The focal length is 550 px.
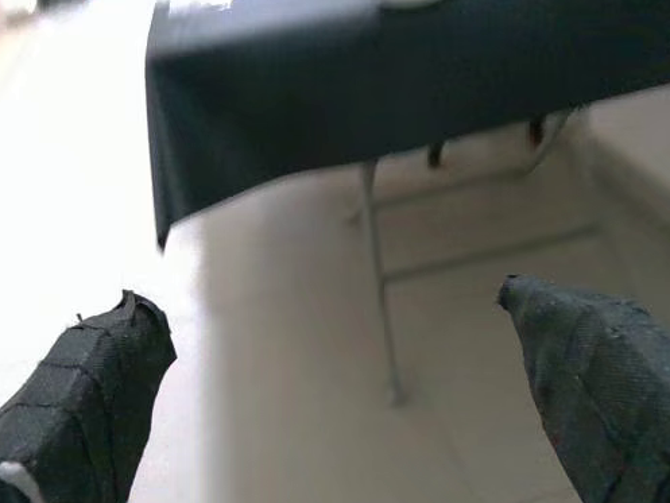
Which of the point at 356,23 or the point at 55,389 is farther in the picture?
the point at 356,23

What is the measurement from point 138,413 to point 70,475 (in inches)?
0.83

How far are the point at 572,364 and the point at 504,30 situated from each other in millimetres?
374

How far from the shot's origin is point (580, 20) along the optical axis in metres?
0.409

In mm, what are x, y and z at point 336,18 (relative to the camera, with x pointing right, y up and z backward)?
(1, 174, -409)

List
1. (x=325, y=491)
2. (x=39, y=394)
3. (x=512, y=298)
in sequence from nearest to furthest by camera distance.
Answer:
1. (x=39, y=394)
2. (x=512, y=298)
3. (x=325, y=491)

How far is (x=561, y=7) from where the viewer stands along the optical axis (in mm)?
403

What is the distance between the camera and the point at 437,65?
1.336ft

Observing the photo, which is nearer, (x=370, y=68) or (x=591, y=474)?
(x=591, y=474)

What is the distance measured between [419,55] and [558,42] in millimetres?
105

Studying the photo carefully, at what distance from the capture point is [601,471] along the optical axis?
0.252ft

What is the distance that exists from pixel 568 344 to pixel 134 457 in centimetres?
7.0

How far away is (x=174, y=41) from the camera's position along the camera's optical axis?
40.9cm

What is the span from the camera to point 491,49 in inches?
16.04

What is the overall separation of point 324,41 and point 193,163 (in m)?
0.130

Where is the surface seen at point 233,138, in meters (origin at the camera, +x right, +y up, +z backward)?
(-0.076, 0.085, -0.405)

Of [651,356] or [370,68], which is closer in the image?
[651,356]

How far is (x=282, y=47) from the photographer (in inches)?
15.52

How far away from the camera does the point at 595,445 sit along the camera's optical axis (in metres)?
0.079

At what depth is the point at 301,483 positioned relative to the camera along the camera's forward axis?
865mm

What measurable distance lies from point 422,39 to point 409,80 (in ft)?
0.096

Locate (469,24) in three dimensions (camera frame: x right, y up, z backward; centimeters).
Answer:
(9.7, 16.3, -39.8)

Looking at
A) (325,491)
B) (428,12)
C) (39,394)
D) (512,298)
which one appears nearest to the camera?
(39,394)
